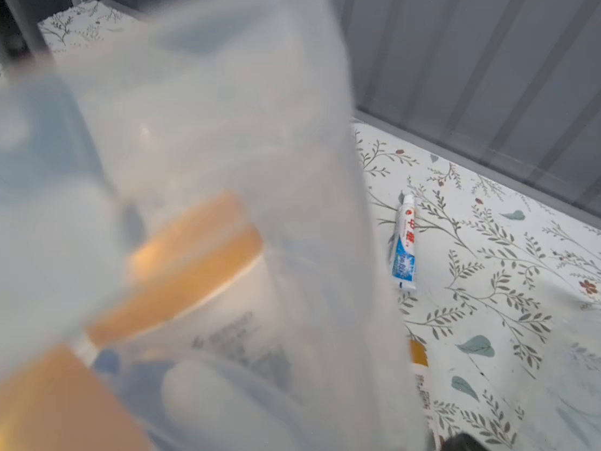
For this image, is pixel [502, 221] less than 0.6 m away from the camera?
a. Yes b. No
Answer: a. Yes
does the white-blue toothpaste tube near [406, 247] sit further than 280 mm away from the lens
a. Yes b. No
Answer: a. Yes
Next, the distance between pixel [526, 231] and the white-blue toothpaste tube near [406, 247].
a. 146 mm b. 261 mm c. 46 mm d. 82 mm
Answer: a. 146 mm
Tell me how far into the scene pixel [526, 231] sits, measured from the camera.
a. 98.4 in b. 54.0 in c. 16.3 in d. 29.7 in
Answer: c. 16.3 in
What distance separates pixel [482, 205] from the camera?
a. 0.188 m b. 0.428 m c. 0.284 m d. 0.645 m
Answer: b. 0.428 m
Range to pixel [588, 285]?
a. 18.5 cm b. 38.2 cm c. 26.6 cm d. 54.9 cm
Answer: b. 38.2 cm
